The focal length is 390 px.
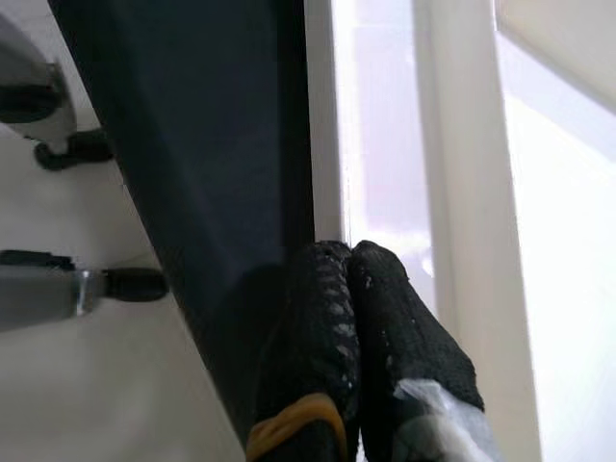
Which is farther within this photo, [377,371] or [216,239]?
[216,239]

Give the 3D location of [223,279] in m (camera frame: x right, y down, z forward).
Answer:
(-0.031, 0.019, 0.140)

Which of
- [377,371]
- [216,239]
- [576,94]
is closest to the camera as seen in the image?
[377,371]

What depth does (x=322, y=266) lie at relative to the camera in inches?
2.93

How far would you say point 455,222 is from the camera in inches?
6.51

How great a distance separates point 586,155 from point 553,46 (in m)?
0.066

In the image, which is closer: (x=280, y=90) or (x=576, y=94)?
(x=280, y=90)

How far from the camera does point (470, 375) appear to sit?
6.0 centimetres

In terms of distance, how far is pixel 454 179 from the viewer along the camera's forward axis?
169 mm

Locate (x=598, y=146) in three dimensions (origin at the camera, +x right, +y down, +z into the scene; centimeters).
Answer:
(17.5, -4.8, 23.8)

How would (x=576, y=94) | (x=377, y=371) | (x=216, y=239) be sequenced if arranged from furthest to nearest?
(x=576, y=94) > (x=216, y=239) > (x=377, y=371)

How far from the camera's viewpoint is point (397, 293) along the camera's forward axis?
6.9cm

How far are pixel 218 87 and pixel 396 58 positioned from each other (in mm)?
78

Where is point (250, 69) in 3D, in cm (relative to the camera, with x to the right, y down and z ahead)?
(-2.4, -6.4, 15.9)

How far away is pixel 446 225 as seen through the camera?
163 mm

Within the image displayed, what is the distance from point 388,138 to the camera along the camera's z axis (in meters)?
0.163

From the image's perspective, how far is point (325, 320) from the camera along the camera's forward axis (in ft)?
0.199

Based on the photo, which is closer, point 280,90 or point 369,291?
point 369,291

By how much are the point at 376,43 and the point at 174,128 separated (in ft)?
0.303

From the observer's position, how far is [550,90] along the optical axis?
0.229m

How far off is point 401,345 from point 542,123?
0.220 metres

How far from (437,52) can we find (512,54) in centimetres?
7.5

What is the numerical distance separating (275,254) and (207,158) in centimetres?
4.6
